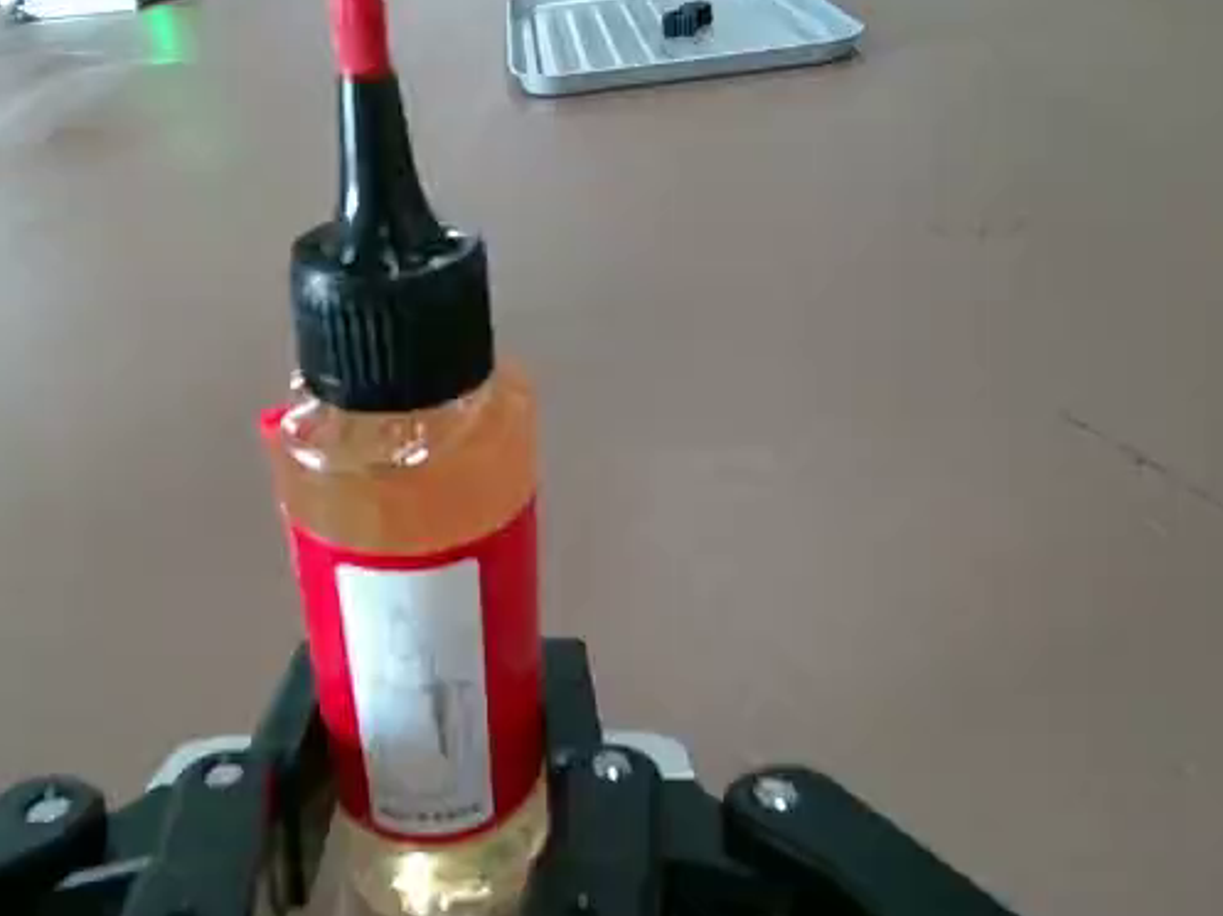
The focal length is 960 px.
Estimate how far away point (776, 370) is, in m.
0.27
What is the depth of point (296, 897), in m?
0.12
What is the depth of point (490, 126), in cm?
50.0
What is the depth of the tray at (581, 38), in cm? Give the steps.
Real size ≈ 20.0 cm
Edge pixels: (507, 46), (832, 6)
Size in the image = √((832 − 507)² + (46 − 6)²) = 327 px
Distance = focal length × real size / size in the image = 960 × 20.0 / 327 = 58.7 cm
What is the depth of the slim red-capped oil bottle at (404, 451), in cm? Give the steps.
Real size ≈ 3.0 cm
Edge pixels: (274, 456), (533, 447)
Size in the image = √((533 − 274)² + (456 − 447)²) = 259 px
Distance = focal length × real size / size in the image = 960 × 3.0 / 259 = 11.1 cm
